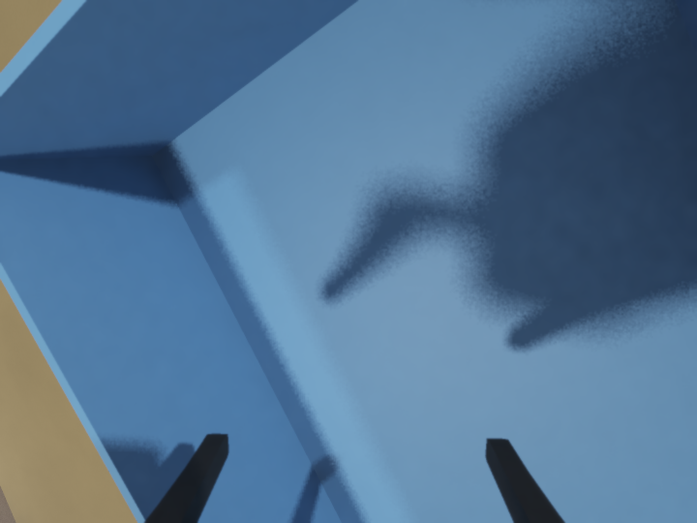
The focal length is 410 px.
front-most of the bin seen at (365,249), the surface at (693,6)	The surface at (693,6)
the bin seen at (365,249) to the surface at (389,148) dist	0.036 m
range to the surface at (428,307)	0.146 m
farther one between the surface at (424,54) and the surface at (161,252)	The surface at (161,252)
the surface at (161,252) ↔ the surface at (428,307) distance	0.102 m
